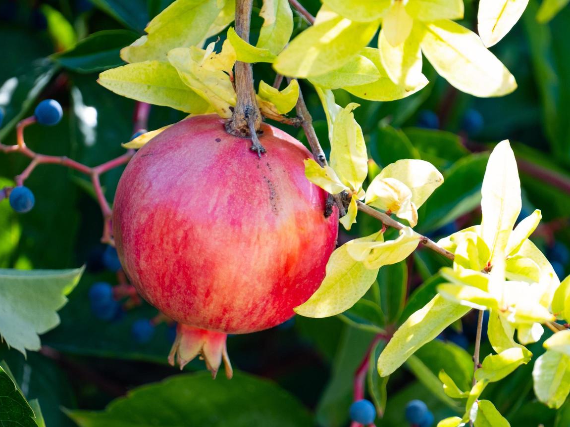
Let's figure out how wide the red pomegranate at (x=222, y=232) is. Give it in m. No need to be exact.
About 0.08 metres
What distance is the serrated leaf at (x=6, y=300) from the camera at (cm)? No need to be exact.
About 41 centimetres
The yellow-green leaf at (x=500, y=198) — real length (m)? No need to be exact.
About 0.04 metres
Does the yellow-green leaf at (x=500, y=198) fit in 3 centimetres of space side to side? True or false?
True
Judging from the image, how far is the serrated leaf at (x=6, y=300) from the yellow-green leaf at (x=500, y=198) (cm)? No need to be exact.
About 18 centimetres
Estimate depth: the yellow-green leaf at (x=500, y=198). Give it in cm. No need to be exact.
About 35 centimetres
